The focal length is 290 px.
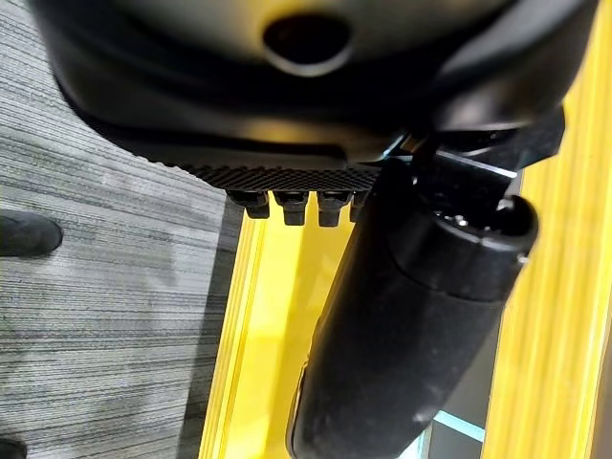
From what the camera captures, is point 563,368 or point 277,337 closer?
point 563,368

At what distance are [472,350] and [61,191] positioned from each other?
1.939 feet

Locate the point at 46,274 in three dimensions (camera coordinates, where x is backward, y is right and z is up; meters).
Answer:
(-0.445, -0.420, -0.051)

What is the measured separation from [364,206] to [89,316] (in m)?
0.586

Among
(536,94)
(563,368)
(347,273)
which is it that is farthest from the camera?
(563,368)

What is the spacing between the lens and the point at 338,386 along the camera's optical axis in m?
0.072

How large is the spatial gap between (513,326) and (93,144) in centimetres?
60.9

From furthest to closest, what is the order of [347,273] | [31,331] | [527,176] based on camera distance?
[31,331] > [527,176] > [347,273]

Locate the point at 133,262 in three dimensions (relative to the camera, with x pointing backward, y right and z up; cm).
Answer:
(-51.9, -33.2, -3.7)

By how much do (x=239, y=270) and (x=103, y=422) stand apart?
372 mm

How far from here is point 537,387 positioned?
0.187 meters

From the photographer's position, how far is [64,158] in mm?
450

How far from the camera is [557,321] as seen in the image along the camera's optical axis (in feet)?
0.616

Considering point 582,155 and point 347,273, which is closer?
point 347,273

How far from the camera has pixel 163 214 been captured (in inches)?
21.48

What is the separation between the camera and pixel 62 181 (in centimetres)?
45.1

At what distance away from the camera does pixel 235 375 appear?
17.77 inches

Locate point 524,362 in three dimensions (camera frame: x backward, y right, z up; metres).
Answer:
(-0.193, 0.136, -0.081)

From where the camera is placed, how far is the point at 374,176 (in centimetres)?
8.2

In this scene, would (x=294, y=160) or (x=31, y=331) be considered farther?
(x=31, y=331)

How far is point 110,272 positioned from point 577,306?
610mm

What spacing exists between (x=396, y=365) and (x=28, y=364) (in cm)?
61.4

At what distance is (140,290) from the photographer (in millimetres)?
528
